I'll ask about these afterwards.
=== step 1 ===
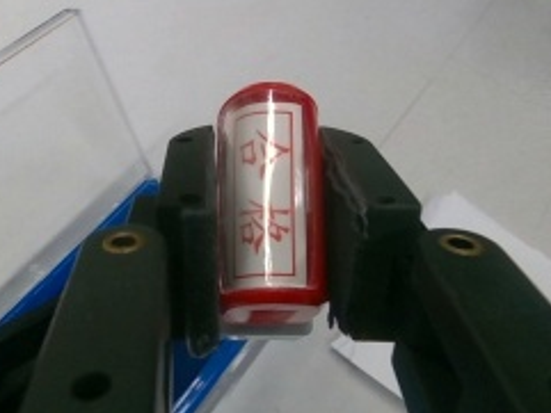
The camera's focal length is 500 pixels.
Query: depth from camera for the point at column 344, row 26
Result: 33.6 centimetres.
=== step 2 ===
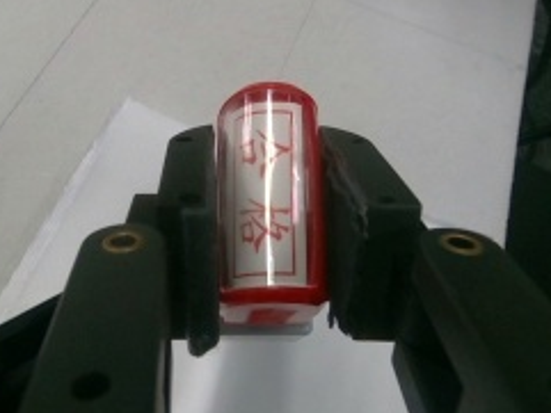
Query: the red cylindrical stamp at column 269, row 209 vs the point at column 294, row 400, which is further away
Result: The point at column 294, row 400.
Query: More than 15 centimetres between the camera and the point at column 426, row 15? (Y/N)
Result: Y.
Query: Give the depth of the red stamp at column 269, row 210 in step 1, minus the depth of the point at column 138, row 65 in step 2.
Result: -11.1 centimetres.
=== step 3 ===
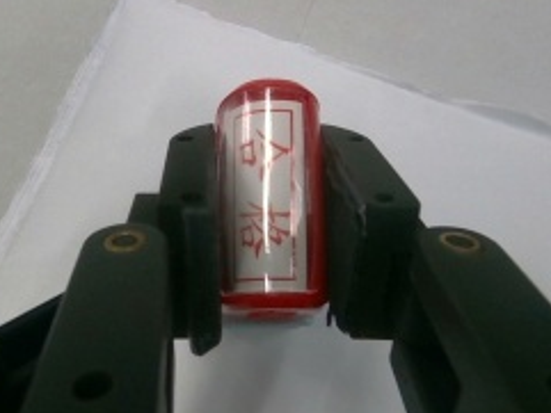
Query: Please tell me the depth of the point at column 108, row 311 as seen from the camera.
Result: 6.3 centimetres.
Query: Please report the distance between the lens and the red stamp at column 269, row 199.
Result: 10.1 centimetres.
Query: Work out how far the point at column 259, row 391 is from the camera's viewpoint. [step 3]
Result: 12.3 centimetres.
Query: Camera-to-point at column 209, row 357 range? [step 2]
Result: 16.1 centimetres.
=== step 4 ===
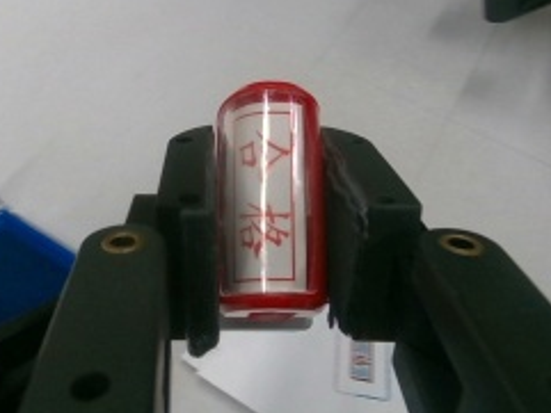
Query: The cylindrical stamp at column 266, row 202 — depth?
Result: 10.1 centimetres.
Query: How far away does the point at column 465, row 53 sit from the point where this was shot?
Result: 36.2 centimetres.
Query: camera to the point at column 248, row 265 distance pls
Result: 9.8 centimetres.
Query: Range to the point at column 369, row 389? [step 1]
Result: 21.2 centimetres.
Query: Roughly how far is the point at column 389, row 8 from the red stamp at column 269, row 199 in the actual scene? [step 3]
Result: 8.8 centimetres.
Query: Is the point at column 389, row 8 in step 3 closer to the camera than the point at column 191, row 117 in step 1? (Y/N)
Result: Y.
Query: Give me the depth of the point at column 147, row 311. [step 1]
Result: 6.3 centimetres.
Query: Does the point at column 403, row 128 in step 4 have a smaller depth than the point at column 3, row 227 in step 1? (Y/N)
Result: N.
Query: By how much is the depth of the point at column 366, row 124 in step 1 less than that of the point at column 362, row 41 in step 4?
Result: 6.3 centimetres.
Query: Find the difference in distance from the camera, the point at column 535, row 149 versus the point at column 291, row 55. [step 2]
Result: 93.6 centimetres.
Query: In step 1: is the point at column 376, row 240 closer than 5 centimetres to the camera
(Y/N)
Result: N.
